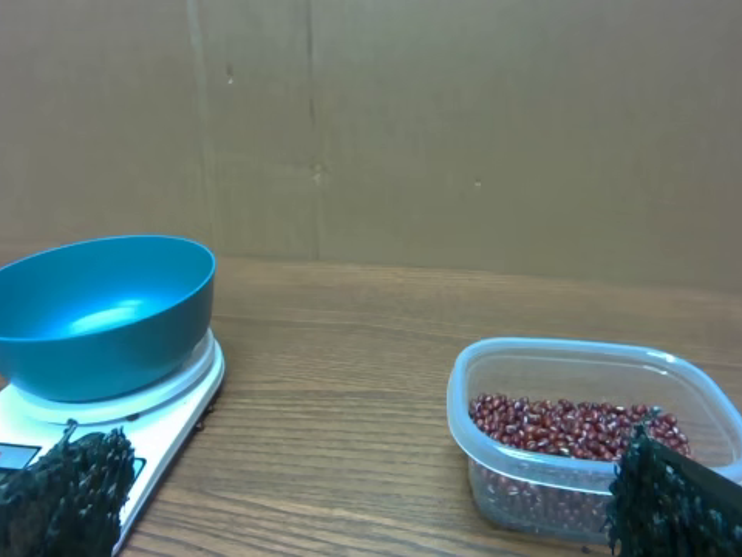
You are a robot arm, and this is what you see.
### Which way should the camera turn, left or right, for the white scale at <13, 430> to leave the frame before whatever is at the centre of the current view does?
right

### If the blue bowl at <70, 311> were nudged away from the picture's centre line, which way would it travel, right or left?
left

